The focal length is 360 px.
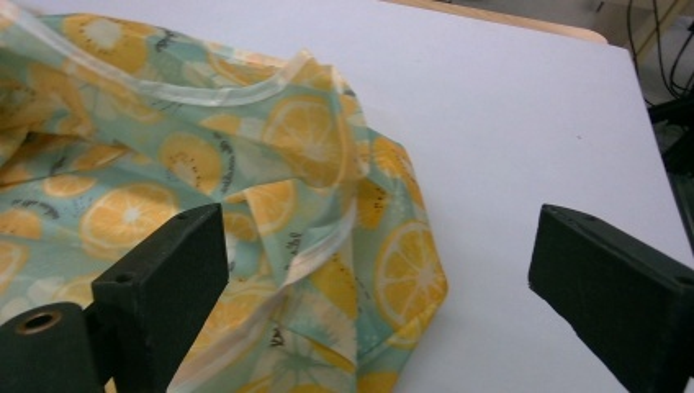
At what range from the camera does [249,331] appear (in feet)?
0.38

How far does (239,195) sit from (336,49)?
219 millimetres

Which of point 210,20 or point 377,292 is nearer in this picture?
point 377,292

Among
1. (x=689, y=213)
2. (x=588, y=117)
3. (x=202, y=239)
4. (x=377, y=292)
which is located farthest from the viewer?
(x=689, y=213)

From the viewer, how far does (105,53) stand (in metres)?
0.18

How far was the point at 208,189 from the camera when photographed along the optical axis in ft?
0.61

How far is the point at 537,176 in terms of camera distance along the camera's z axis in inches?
9.37

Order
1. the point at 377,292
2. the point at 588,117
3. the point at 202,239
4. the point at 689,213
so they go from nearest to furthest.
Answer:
the point at 202,239 < the point at 377,292 < the point at 588,117 < the point at 689,213

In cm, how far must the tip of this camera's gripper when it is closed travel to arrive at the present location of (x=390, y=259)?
4.2

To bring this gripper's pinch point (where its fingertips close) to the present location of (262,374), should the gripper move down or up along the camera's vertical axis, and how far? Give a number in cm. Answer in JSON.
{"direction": "down", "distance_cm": 4.7}

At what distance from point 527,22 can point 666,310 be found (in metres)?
0.46

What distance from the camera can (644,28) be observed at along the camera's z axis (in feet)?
3.78

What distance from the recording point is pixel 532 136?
26.2cm

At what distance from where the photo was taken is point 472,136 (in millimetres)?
260

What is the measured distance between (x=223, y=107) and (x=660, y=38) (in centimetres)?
148.5

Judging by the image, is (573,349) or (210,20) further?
(210,20)

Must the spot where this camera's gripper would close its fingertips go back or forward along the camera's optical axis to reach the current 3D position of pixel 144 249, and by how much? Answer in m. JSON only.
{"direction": "back", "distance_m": 0.041}

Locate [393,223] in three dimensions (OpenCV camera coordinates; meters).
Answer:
(0.021, 0.011, 0.155)

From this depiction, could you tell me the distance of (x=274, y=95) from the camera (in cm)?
15.6

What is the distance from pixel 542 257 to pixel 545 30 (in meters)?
0.42

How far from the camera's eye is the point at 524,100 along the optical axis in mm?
290

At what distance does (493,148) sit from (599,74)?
161 mm

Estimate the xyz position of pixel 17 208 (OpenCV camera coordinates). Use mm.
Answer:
(-189, 7, 203)

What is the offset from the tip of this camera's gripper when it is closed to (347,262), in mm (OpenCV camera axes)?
(-8, 16, 20)

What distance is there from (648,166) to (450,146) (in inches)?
5.47

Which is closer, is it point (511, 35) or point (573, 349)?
point (573, 349)

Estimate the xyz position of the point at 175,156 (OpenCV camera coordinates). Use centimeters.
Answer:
(-9.4, -2.3, 19.6)
